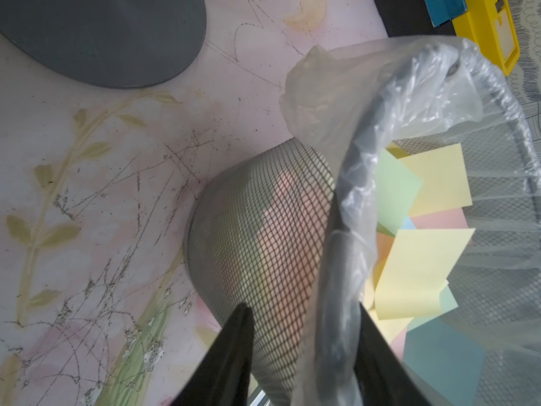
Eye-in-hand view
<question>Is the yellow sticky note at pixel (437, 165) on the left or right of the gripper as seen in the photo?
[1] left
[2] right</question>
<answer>2</answer>
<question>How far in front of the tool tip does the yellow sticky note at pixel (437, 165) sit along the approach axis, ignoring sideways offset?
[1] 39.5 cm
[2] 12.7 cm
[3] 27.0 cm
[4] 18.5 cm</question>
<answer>2</answer>
